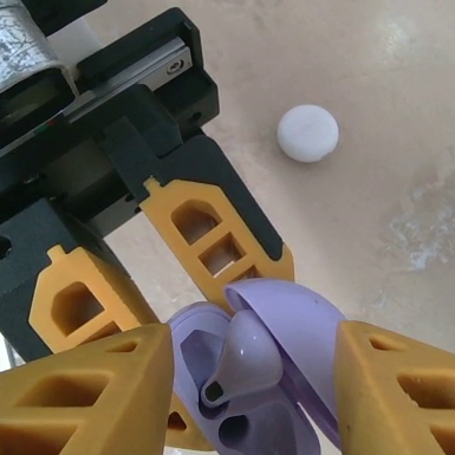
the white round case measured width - 0.050 m
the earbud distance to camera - 0.098 m
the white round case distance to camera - 0.376 m
